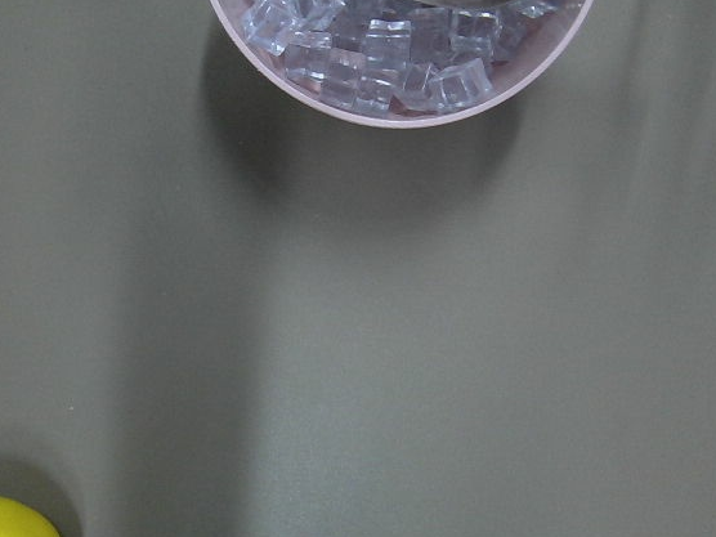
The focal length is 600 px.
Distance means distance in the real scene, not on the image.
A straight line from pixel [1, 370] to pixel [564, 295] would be 36.8 cm long.
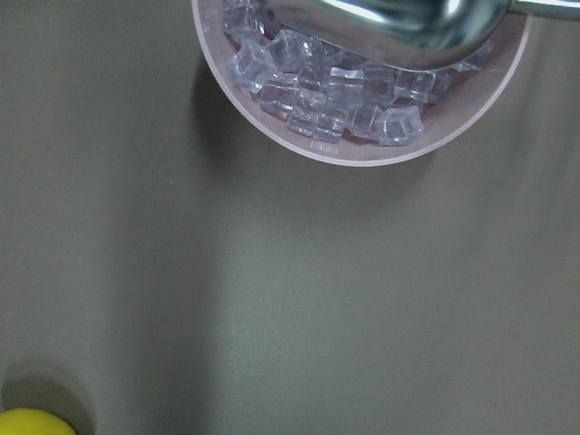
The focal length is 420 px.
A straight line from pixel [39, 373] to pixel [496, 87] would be 41.9 cm long.
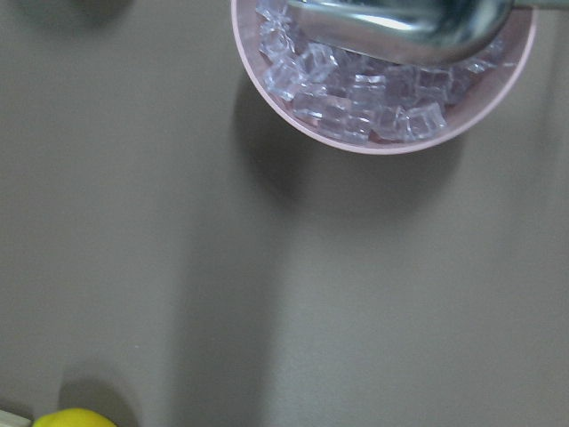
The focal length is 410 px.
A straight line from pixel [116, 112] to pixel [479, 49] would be 30.4 cm long.
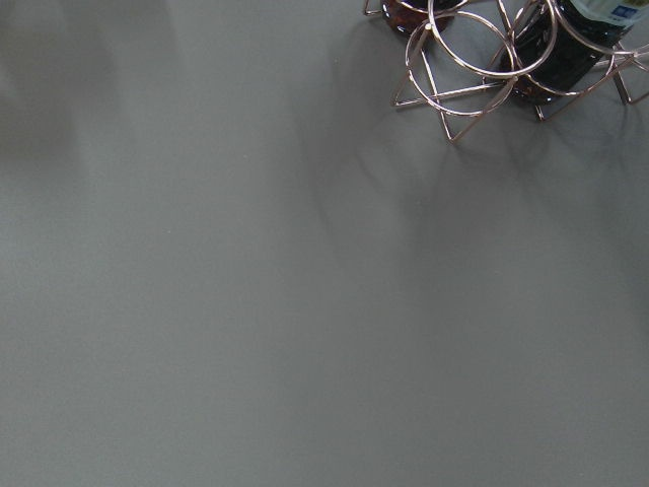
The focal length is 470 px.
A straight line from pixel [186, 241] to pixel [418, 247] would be 19.1 cm long.
